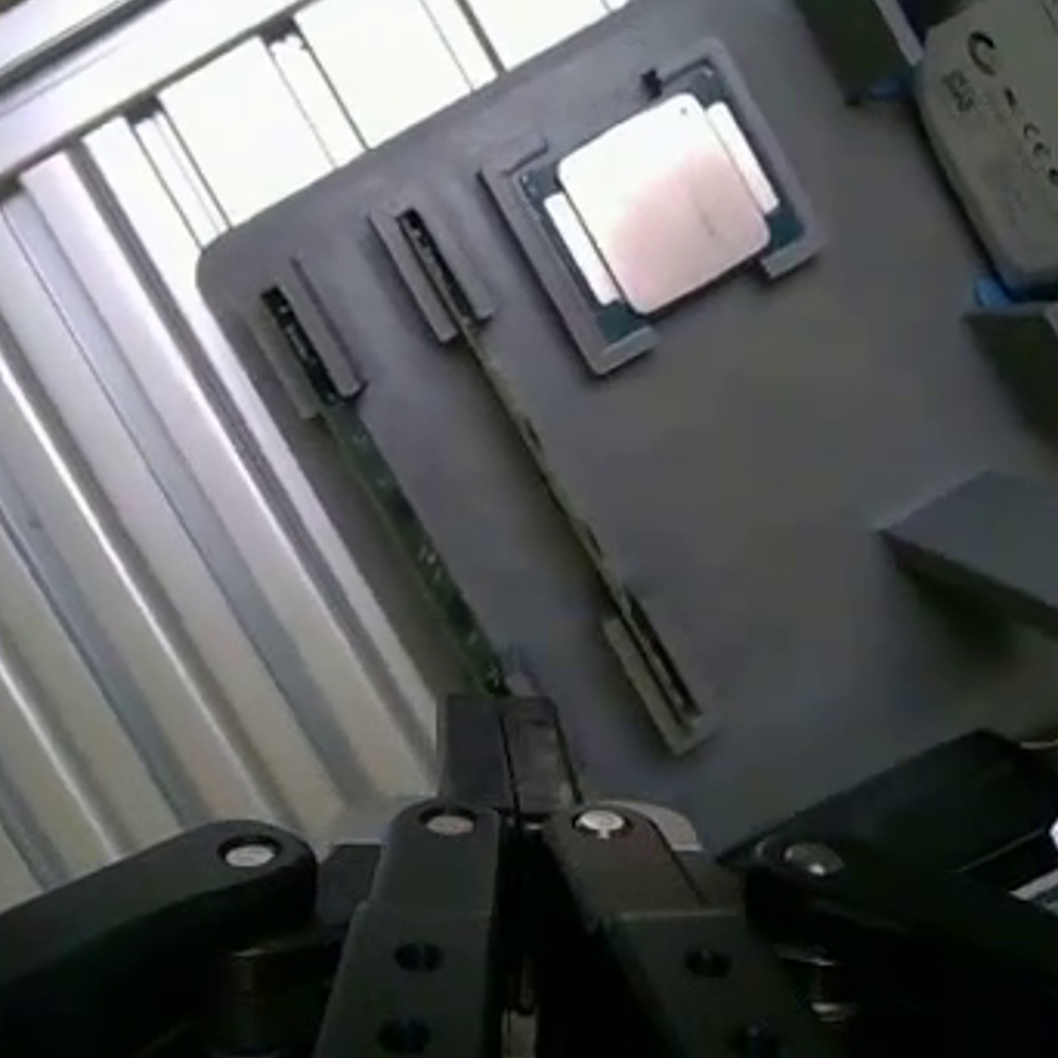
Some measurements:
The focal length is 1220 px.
distance camera to the small square silver processor chip at [663, 193]: 29 centimeters
width of the small square silver processor chip at [663, 193] in scene: 4 centimeters
